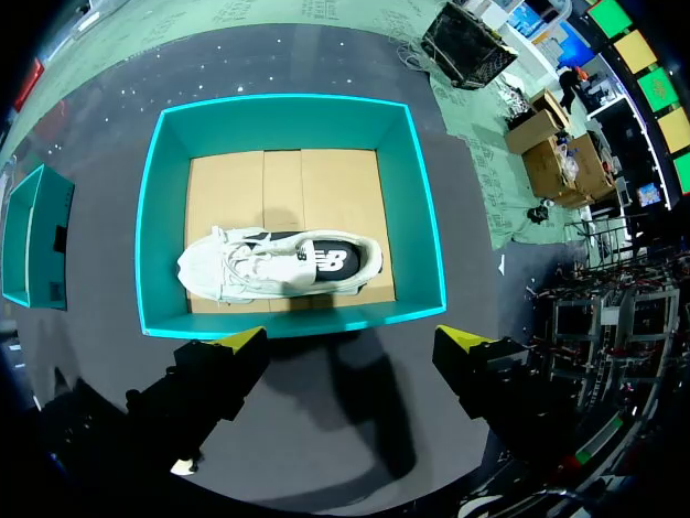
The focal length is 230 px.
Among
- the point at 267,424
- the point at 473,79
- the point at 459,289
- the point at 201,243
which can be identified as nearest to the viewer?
the point at 201,243

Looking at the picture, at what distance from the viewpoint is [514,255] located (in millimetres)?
1475

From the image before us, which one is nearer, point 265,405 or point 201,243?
point 201,243

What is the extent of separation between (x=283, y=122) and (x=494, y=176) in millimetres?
1826

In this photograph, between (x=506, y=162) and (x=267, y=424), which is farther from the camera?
(x=506, y=162)

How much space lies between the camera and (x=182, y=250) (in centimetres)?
31.3

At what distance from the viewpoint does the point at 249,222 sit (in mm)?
352

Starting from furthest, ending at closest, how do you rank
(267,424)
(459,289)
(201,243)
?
(459,289) → (267,424) → (201,243)

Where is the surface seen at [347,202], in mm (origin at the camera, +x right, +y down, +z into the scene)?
(4, -97, 393)

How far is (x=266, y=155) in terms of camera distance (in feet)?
1.201

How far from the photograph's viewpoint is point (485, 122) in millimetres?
1600

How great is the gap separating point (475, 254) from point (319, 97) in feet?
1.424

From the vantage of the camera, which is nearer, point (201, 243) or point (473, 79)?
point (201, 243)

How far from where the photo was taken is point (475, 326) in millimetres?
440

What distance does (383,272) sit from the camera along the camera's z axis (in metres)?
0.397

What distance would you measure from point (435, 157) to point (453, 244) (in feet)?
0.662

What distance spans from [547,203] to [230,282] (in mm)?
2711

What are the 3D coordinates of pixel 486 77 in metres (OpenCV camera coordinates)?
(1.339, -1.701, 1.398)

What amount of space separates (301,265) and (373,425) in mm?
344

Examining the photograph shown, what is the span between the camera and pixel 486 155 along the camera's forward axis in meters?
1.527

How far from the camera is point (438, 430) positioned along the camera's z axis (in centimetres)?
39.4

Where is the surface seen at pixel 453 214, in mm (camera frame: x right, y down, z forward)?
(232, -94, 456)

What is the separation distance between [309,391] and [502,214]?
1.792m
